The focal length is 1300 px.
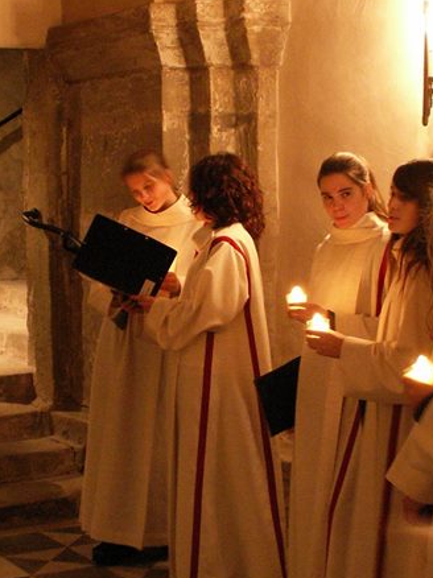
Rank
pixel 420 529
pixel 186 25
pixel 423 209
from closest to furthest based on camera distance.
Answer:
1. pixel 420 529
2. pixel 423 209
3. pixel 186 25

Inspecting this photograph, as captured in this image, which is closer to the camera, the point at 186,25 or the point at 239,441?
the point at 239,441

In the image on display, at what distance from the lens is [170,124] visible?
6.26 m

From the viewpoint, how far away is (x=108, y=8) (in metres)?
6.61

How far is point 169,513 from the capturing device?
17.4 feet

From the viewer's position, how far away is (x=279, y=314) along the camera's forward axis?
6117 millimetres

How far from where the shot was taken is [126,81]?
6.53 m

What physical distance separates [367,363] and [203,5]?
2602 millimetres

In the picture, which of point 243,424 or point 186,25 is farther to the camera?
point 186,25

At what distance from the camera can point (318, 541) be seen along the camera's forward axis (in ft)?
14.6

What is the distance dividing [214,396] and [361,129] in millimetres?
1280

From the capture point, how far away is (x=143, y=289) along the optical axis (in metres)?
5.55

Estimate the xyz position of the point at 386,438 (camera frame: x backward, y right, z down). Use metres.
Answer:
(-4.11, 0.54, 0.47)

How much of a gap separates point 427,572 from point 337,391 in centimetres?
106

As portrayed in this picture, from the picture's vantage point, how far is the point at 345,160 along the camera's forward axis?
4528mm

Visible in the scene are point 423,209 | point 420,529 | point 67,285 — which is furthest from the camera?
point 67,285

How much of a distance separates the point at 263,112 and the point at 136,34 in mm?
763

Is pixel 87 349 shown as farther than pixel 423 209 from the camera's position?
Yes

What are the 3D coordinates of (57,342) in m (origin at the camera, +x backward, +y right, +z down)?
(-7.24, -0.89, 0.30)

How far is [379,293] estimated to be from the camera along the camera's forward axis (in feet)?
14.6

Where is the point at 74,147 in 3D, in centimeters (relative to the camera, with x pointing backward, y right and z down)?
(-706, -77, -77)

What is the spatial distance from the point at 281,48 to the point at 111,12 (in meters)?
1.03

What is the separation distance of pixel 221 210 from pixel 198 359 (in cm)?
61
